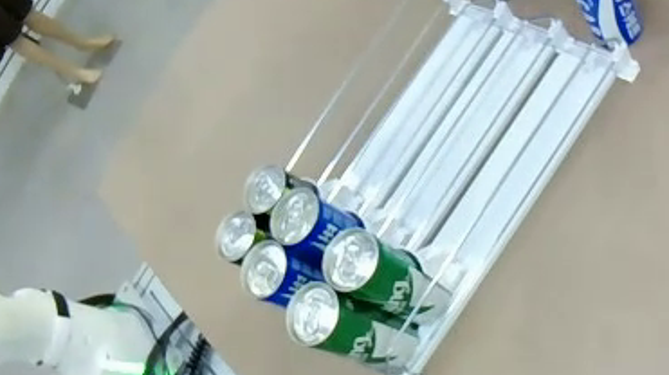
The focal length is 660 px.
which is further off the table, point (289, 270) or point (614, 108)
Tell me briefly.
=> Point (289, 270) is higher.
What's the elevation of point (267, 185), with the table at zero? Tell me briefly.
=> It's 12.6 centimetres up.
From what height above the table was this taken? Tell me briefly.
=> It's 53.8 centimetres up.
